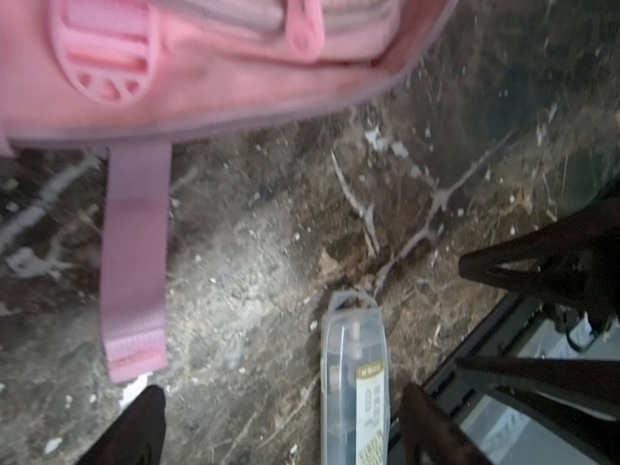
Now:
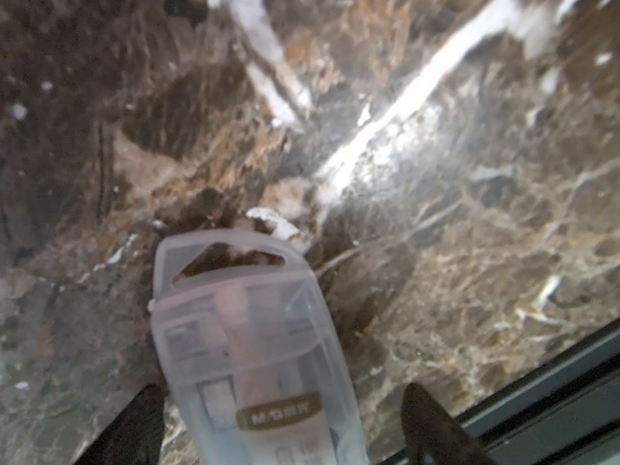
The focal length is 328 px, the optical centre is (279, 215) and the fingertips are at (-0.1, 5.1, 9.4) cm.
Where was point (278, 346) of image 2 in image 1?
[370, 339]
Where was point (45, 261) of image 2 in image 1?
[281, 298]
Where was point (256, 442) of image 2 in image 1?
[360, 385]
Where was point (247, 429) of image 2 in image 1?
[359, 378]
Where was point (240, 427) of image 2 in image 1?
[357, 377]
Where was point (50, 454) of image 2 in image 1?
[234, 423]
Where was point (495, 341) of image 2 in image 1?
[422, 355]
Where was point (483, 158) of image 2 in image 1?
[420, 275]
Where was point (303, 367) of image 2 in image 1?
[374, 351]
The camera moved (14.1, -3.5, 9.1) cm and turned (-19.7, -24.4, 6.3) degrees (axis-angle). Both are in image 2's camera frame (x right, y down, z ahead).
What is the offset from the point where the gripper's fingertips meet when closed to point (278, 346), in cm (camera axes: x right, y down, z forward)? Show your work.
Same point in image 1: (370, 339)
Lens distortion: small
Corrected for the turn = (370, 339) rotated by (19.7, 24.4, -6.3) degrees = (550, 213)
Parallax in x = 550 - 278 = 272 px
Pixels from centre = 550 - 279 = 271 px
Depth = (focal length * move right - pixels from centre * move ahead) / parallax = (328 * 14.1 - 271 * 9.1) / 272 = (4624.8 - 2466.1) / 272 = 2158.7 / 272 = 7.9 cm
Right of the camera ~ 0.0 cm
Down from the camera ~ 3.0 cm
From the fingertips = (right, down, depth) - fingertips = (0.0, 3.0, 7.9) - (-0.1, 5.1, 9.4) = (0.1, -2.1, -1.5) cm
Between the fingers? no
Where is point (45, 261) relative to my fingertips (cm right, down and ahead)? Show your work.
Same point in image 1: (281, 298)
Lens distortion: small
Corrected for the turn = (281, 298) rotated by (19.7, 24.4, -6.3) degrees = (433, 175)
Parallax in x = 433 - 45 = 388 px
Pixels from centre = 433 - 279 = 154 px
Depth = (focal length * move right - pixels from centre * move ahead) / parallax = (328 * 14.1 - 154 * 9.1) / 388 = (4624.8 - 1401.4) / 388 = 3223.4 / 388 = 8.3 cm
Right of the camera = (x - centre x) * depth / focal length = (45 - 279) * 8.3 / 328 = -5.9 cm
Down from the camera = (y - centre y) * depth / focal length = (261 - 215) * 8.3 / 328 = 1.2 cm
From the fingertips = (right, down, depth) - fingertips = (-5.9, 1.2, 8.3) - (-0.1, 5.1, 9.4) = (-5.8, -3.9, -1.1) cm
Between the fingers? no
